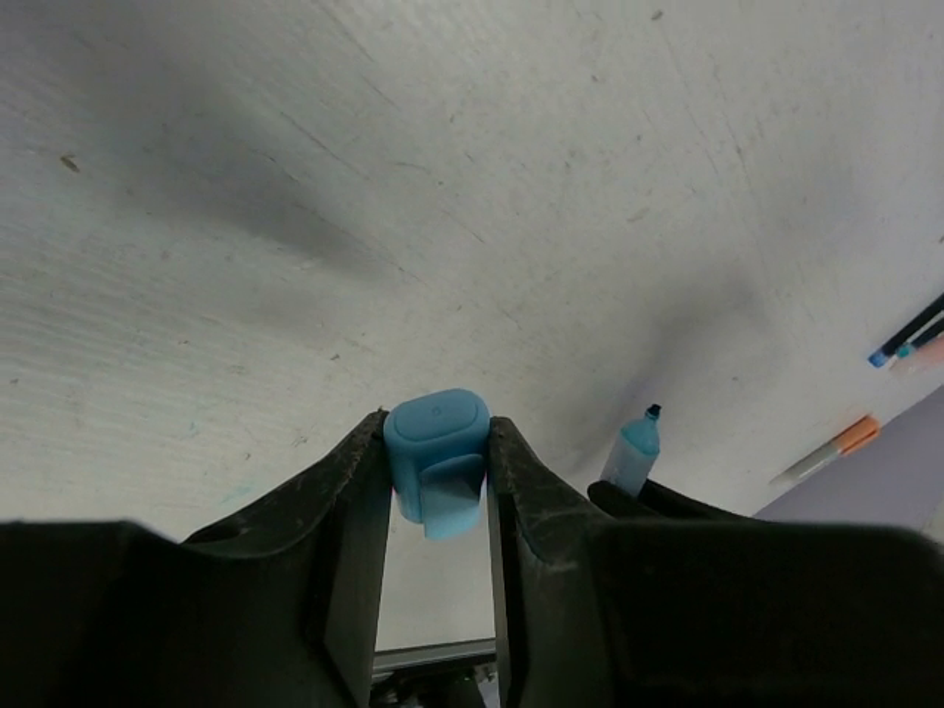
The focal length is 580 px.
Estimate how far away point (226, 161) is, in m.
0.133
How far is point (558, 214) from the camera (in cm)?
19.0
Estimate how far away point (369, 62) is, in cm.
13.0
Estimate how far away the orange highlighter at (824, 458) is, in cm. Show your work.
Actual size: about 10.4 cm
Edges: (788, 483), (878, 422)
Apparent size = sqrt((878 - 788)^2 + (483 - 422)^2) = 109 px
Depth = focal length * actual size / apparent size = 580 * 10.4 / 109 = 55.3 cm
